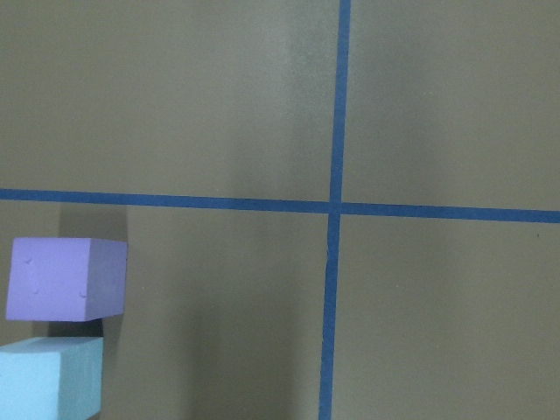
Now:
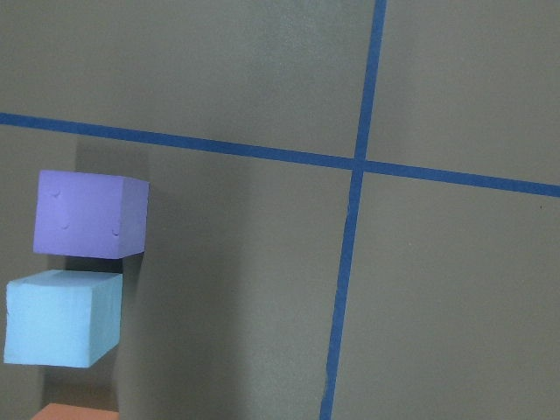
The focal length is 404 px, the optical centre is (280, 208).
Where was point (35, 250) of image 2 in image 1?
[8, 317]
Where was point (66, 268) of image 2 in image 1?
[48, 335]
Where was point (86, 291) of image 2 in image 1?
[54, 357]
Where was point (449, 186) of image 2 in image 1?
[433, 222]
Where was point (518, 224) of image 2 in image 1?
[515, 257]
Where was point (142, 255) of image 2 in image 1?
[122, 316]
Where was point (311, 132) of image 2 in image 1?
[284, 179]
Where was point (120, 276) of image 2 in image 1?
[100, 340]
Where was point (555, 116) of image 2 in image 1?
[538, 140]
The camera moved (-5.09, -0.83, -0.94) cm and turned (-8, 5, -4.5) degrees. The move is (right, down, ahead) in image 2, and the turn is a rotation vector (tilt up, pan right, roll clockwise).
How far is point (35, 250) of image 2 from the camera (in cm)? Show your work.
Same point in image 1: (8, 317)
Lens distortion: small
Corrected for the turn = (8, 317) rotated by (8, -5, 4.5) degrees = (-45, 240)
Parallax in x = -45 − 35 = -80 px
Pixels from centre = -45 − 280 = -325 px
Depth = (focal length × move right − pixels from centre × move ahead) / parallax = (404 × (-5.09) − (-325) × (-0.94)) / (-80) = (-2056.36 − 305.5) / (-80) = -2361.86 / (-80) = 29.5 cm
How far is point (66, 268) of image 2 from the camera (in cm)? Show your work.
Same point in image 1: (48, 335)
Lens distortion: small
Corrected for the turn = (48, 335) rotated by (8, -5, 4.5) degrees = (-1, 260)
Parallax in x = -1 − 66 = -67 px
Pixels from centre = -1 − 280 = -281 px
Depth = (focal length × move right − pixels from centre × move ahead) / parallax = (404 × (-5.09) − (-281) × (-0.94)) / (-67) = (-2056.36 − 264.14) / (-67) = -2320.5 / (-67) = 34.6 cm
